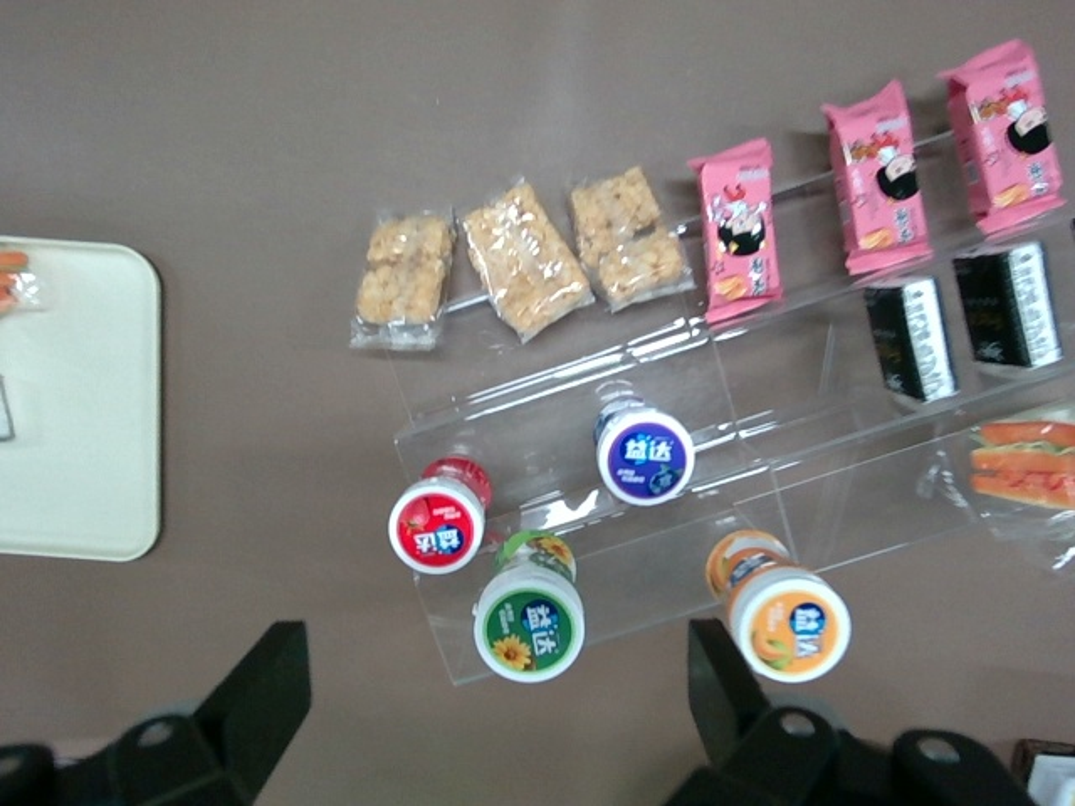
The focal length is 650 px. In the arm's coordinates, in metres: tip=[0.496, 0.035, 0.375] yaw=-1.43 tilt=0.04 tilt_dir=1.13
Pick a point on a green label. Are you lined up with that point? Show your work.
Green label: pixel (528, 625)
Spot straight below the gripper: (550, 418)
Error right in the picture ≈ -0.006 m
Error up in the picture ≈ -0.072 m
Picture right, in the arm's axes = (cos(yaw), sin(yaw)) = (cos(-1.43), sin(-1.43)) = (0.140, -0.990)
Picture up, in the arm's axes = (-sin(yaw), cos(yaw)) = (0.990, 0.140)
Move = error right × picture right + error up × picture up = -0.006 × (0.140, -0.990) + (-0.072) × (0.990, 0.140) = (-0.072, -0.004) m
Target = tip + move = (0.496, 0.035) + (-0.072, -0.004) = (0.424, 0.031) m
Distance to move = √((-0.072)² + (-0.004)²) = 0.072 m
Lined up (within 0.02 m)? 0.072 ≥ 0.02, so no
